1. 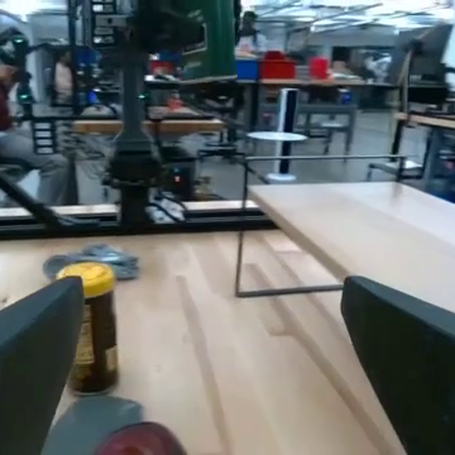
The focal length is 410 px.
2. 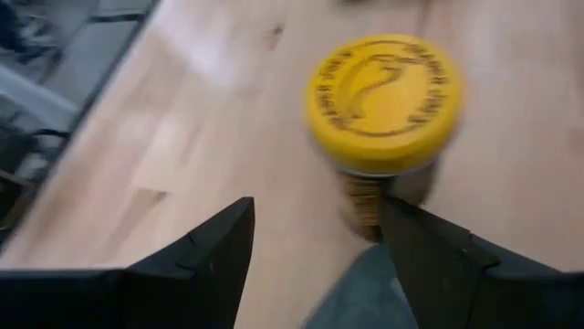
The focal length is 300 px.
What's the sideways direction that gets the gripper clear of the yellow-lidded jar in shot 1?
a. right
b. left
a

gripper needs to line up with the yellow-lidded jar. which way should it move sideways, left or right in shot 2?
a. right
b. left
a

